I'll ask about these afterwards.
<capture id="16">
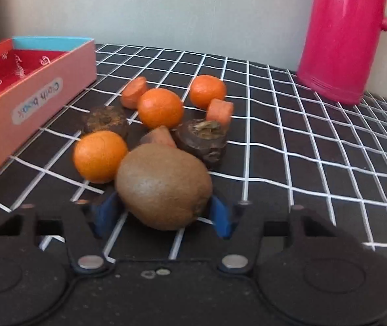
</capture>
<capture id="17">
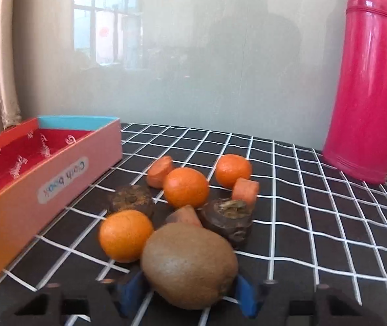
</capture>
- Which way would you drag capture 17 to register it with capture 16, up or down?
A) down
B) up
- B
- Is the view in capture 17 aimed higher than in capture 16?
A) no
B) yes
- B
